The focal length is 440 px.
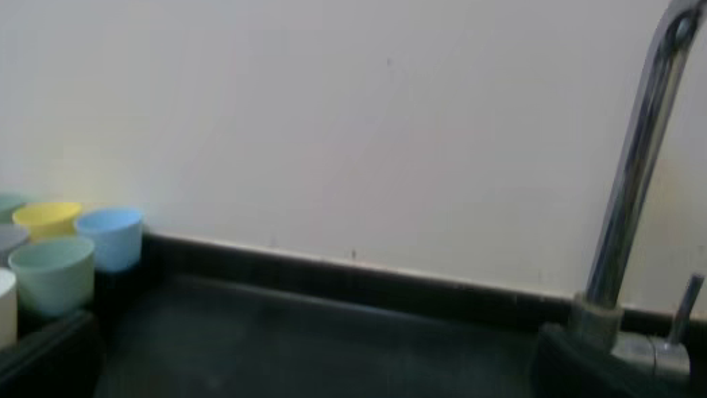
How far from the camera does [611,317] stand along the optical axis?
0.374 m

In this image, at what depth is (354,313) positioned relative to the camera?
1.681 feet

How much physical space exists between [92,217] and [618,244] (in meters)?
0.556

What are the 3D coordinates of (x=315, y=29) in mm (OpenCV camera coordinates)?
(-40, -177, 455)

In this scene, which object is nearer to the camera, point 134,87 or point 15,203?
point 134,87

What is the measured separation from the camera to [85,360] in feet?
0.283

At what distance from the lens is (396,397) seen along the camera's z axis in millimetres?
398

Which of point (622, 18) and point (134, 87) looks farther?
point (134, 87)

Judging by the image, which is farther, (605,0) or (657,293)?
(657,293)

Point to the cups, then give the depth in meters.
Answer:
[53, 275], 0.395 meters

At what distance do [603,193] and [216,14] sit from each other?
441mm

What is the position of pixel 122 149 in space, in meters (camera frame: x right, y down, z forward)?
(-0.295, -0.064, 0.541)

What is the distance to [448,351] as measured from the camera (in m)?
0.463

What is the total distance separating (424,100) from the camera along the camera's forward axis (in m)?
0.457

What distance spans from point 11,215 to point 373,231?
469 millimetres

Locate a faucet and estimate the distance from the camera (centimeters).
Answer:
(646, 146), 34.2 centimeters

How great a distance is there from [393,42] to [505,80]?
115 mm

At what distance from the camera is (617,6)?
0.405 metres

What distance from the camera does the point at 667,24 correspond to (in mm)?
313
